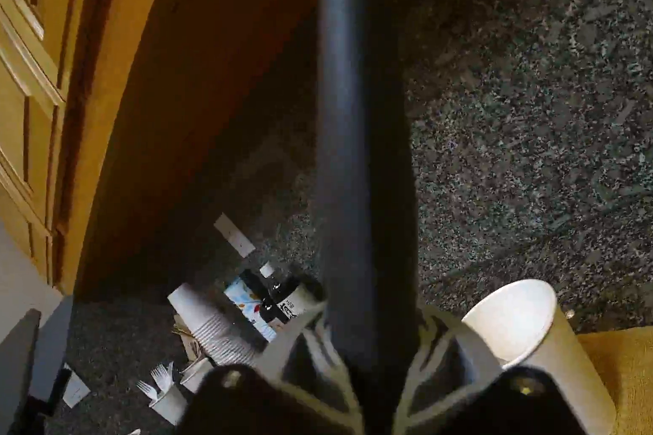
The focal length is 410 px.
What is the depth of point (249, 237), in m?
0.925
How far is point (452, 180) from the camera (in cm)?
59.2
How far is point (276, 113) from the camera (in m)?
0.696
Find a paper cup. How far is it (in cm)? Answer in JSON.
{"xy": [522, 324], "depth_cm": 29.6}
